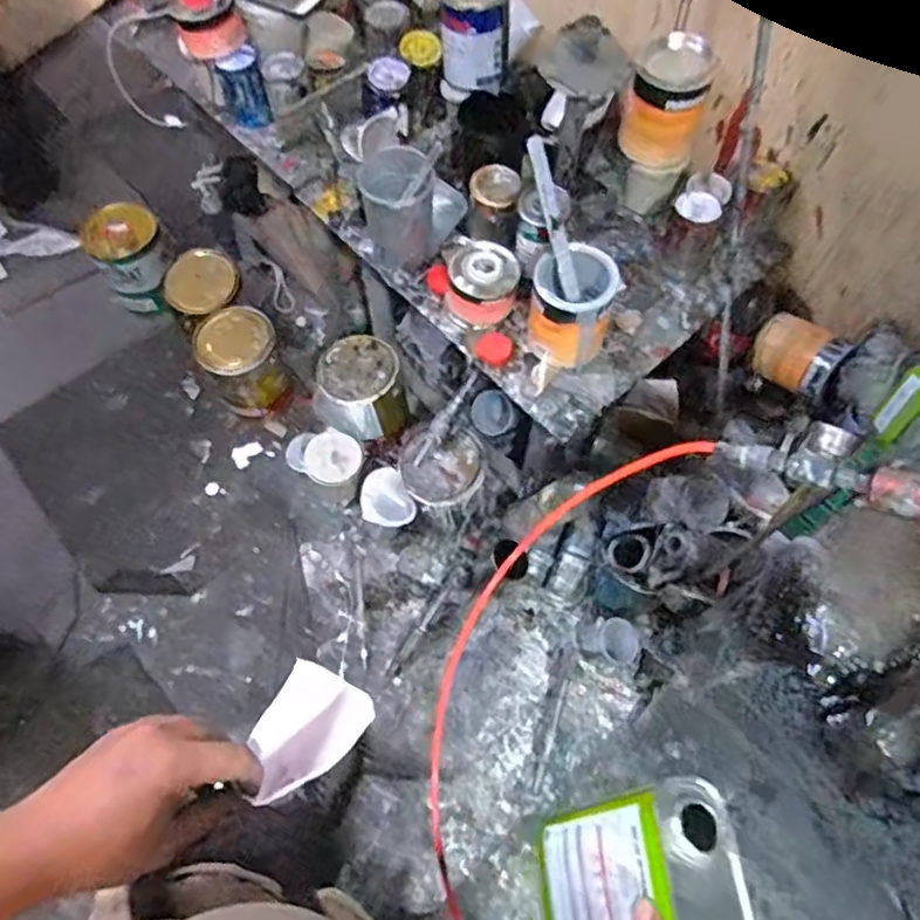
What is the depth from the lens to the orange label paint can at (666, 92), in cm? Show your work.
Edges: (688, 31), (646, 169)
True size across the line of sight ≈ 19.9 cm
Size in the image = √((688 - 646)² + (169 - 31)²) = 144 px
Focal length ≈ 700 px
Distance = focal length · true size / size in the image = 700 · 19.9 / 144 = 96.7 cm
